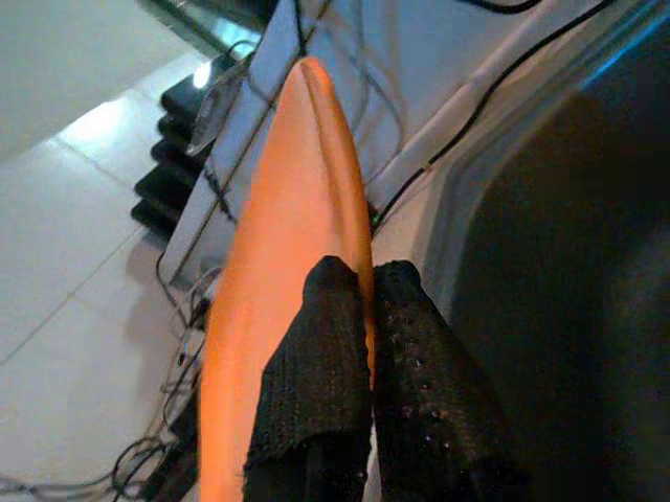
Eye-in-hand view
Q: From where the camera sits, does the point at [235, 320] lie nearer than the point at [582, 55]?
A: yes
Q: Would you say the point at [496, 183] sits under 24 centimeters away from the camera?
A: no
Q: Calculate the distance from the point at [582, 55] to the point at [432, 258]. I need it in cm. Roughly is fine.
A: 19 centimeters
